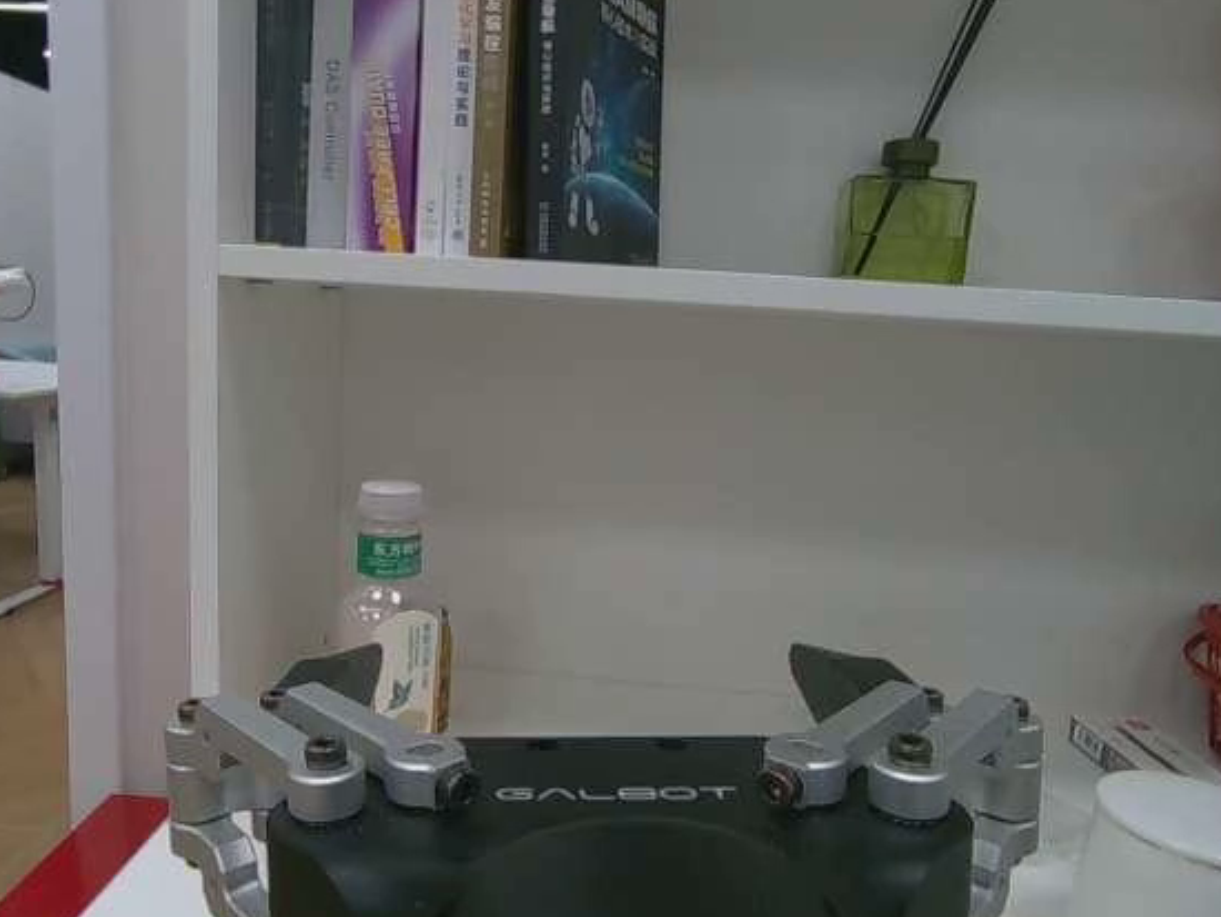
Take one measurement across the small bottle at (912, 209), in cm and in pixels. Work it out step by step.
Actual size ≈ 8.8 cm
Opposite edges: (845, 204), (971, 214)
Size in pixels = √((971 − 845)² + (214 − 204)²) = 126 px
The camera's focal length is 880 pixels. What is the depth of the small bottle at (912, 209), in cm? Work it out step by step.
Depth = focal length × actual size / size in pixels = 880 × 8.8 / 126 = 61.5 cm
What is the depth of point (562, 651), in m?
0.745
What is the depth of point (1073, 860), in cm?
50.6
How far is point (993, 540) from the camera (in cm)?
69.8
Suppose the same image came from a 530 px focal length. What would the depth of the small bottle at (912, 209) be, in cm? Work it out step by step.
Depth = focal length × actual size / size in pixels = 530 × 8.8 / 126 = 37.0 cm
